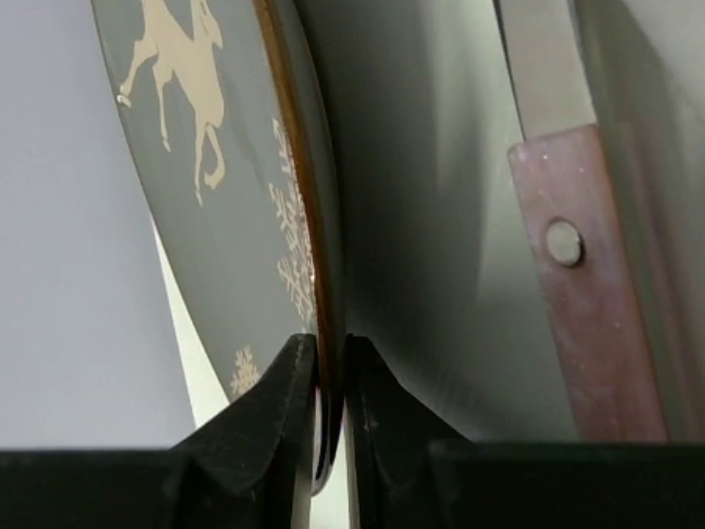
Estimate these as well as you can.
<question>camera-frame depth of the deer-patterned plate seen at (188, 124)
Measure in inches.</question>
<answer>Somewhere near 8.3 inches.</answer>
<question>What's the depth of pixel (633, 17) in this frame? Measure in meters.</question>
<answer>Close to 0.067 meters.</answer>
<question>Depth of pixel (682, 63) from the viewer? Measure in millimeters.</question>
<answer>About 64 millimeters.</answer>
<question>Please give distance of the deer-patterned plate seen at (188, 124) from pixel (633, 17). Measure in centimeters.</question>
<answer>Around 17.0 centimeters.</answer>
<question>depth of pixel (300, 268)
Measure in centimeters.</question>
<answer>About 16.5 centimeters from the camera.</answer>
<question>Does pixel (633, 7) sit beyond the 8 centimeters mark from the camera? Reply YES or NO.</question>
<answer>NO</answer>
